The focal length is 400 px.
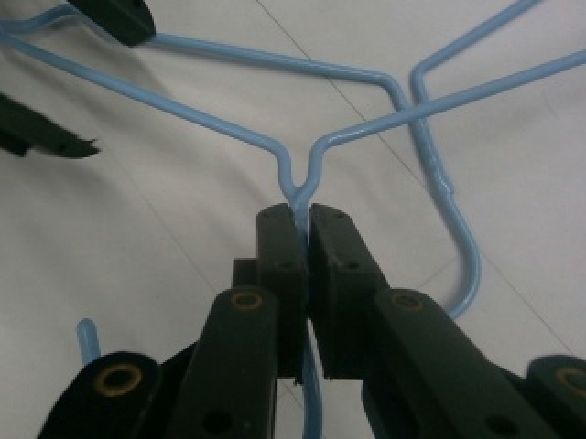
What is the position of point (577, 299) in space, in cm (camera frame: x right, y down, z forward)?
(10.7, 3.0, 15.8)

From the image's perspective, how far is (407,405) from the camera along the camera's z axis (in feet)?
0.192

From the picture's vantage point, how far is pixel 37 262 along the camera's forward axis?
16.1 centimetres

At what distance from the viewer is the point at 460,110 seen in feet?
0.549

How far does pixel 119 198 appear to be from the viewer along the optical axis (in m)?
0.164

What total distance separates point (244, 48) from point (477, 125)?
0.333 ft

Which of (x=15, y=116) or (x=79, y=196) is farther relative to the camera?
(x=79, y=196)

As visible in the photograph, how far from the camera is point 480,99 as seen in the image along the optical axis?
0.168 metres

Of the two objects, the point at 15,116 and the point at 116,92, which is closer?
the point at 15,116

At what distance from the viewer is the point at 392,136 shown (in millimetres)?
166

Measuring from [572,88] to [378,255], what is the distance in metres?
0.104

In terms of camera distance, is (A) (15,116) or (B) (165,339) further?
(B) (165,339)

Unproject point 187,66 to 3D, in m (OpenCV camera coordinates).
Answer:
(-0.046, -0.067, 0.170)

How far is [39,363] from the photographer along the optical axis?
15.6 centimetres

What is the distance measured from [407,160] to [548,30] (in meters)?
0.080

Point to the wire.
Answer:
[301,202]

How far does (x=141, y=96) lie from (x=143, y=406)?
149 mm

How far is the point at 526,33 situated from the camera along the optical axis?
0.561 feet
